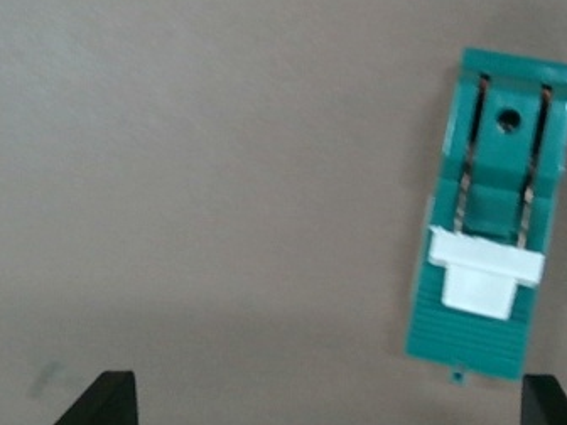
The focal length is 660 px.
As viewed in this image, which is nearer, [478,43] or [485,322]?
[485,322]

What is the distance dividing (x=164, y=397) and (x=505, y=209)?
0.556ft

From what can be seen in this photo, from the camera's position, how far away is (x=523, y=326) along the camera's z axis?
0.746 ft

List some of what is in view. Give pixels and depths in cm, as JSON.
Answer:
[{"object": "switch", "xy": [498, 216], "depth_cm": 22.2}]

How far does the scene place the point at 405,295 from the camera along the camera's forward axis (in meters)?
0.269

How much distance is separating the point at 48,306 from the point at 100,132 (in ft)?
0.268

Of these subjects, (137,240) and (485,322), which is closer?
(485,322)

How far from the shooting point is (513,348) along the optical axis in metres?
0.229

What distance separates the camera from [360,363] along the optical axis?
10.78 inches

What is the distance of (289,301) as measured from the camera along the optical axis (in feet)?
0.927

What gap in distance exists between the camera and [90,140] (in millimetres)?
309

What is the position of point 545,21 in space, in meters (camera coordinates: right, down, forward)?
(0.107, -0.078, 0.252)

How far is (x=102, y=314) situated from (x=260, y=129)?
10.9 cm

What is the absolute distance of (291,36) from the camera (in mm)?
282

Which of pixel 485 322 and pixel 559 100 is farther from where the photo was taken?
pixel 485 322

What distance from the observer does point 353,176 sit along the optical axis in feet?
0.901

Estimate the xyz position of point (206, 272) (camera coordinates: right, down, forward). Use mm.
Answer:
(-32, 25, 293)

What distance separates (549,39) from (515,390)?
0.143 m
